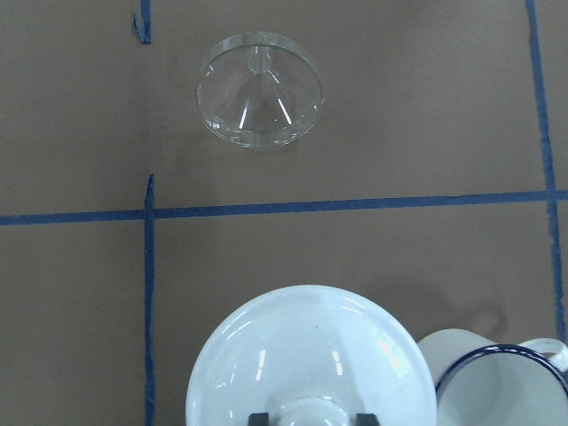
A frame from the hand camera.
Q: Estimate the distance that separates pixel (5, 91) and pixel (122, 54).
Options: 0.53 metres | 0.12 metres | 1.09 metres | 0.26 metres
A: 0.12 metres
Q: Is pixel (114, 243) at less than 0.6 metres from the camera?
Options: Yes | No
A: Yes
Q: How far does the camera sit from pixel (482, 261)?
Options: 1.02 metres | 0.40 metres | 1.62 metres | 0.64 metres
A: 0.40 metres
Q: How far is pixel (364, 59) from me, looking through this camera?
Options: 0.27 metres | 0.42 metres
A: 0.42 metres
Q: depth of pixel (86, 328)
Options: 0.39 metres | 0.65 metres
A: 0.39 metres
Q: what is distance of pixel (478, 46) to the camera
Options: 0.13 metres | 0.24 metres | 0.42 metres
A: 0.42 metres
